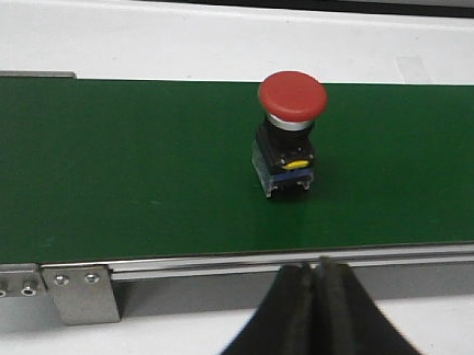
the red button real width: 37 millimetres.
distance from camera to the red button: 294 millimetres.
